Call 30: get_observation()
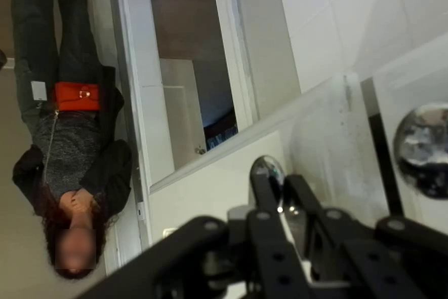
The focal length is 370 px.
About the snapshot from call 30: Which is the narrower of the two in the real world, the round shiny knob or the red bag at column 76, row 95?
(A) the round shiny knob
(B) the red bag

A

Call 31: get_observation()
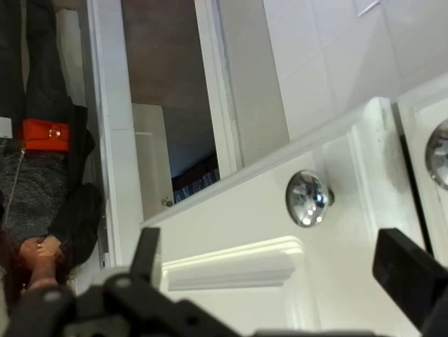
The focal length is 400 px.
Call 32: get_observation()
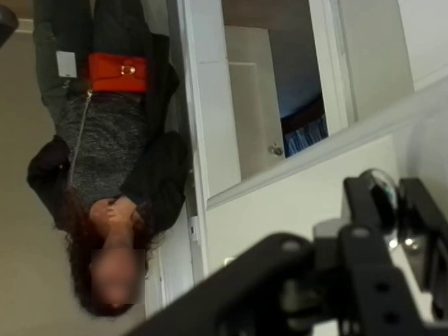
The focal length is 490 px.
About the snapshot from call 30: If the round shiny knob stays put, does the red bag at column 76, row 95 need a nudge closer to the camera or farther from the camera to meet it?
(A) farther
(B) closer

B

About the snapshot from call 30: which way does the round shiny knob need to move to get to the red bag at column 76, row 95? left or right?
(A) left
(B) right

A

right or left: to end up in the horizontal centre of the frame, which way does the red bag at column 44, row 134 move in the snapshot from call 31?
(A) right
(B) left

A

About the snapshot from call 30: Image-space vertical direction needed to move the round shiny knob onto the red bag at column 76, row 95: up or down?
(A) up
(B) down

A

